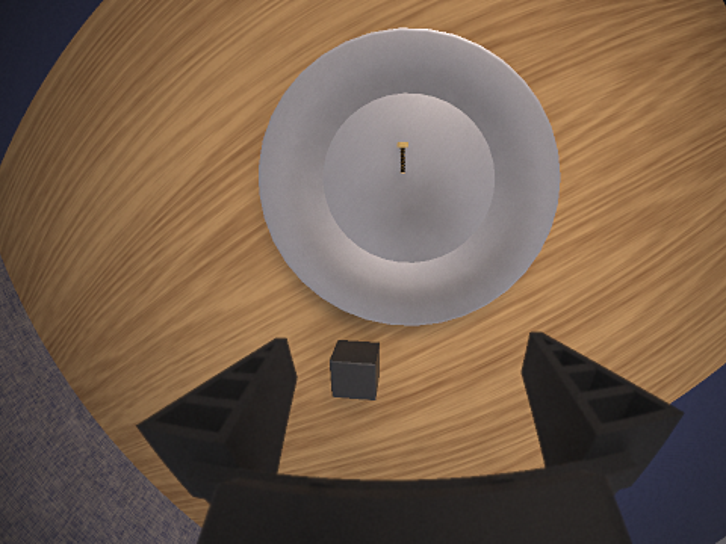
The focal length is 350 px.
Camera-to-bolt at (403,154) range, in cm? 28.1 cm
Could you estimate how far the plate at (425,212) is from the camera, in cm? 29.8 cm
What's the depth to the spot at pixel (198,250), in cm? 34.6 cm
